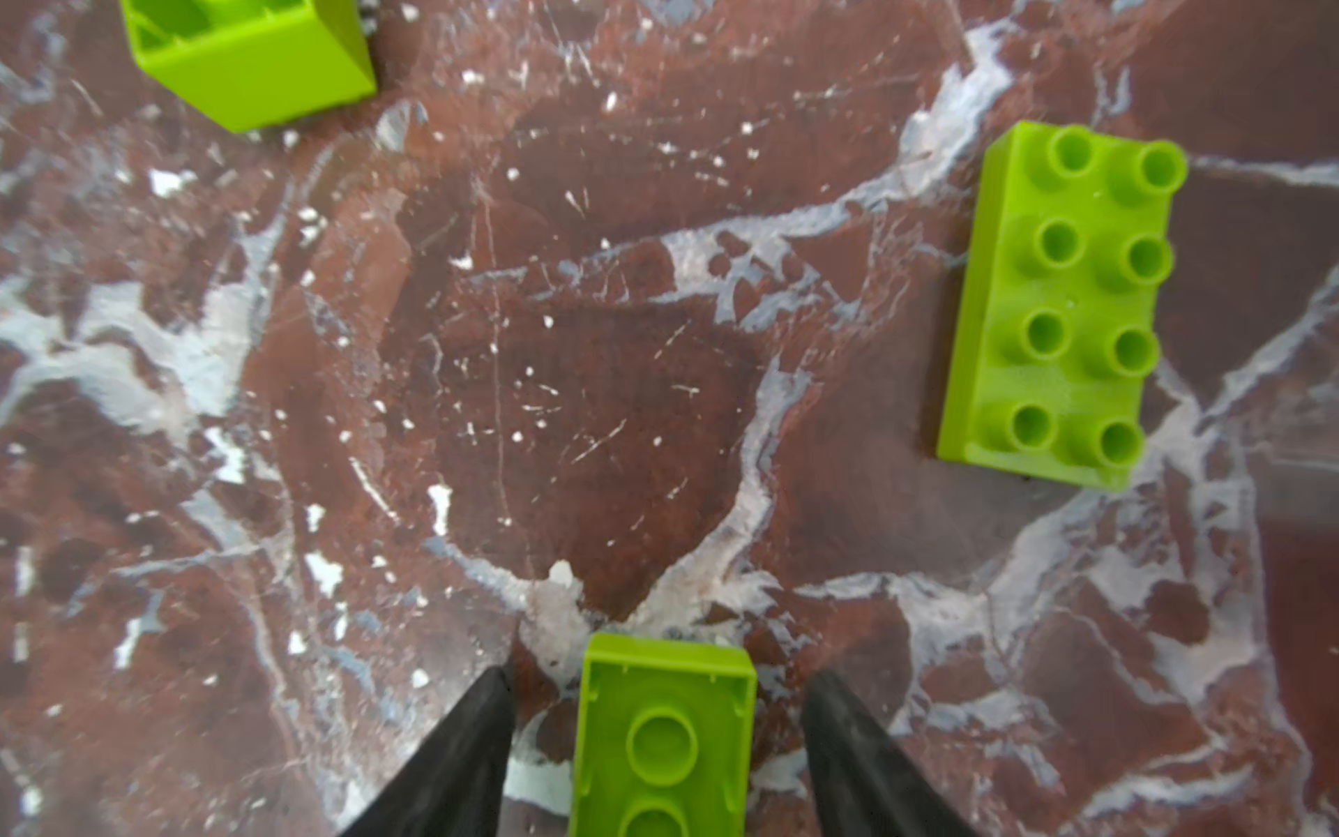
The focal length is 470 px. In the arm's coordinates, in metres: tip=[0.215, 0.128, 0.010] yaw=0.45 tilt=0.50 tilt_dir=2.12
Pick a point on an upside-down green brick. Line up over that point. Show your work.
Upside-down green brick: pixel (663, 740)
Spot straight below the gripper: (646, 691)
Gap right in the image ≈ 0.003 m
Gap up in the image ≈ -0.005 m
Image right, in the arm's axes = (cos(yaw), sin(yaw)) = (cos(0.45), sin(0.45)) = (0.900, 0.435)
Image up, in the arm's axes = (-sin(yaw), cos(yaw)) = (-0.435, 0.900)
Move = gap right · image right + gap up · image up = 0.003 · (0.900, 0.435) + (-0.005) · (-0.435, 0.900) = (0.005, -0.003) m
New position = tip + move = (0.215, 0.128) + (0.005, -0.003) = (0.220, 0.125) m
Distance to move = √(0.005² + (-0.003)²) = 0.006 m
Lined up before moving (within 0.02 m)? 0.006 < 0.02, so yes
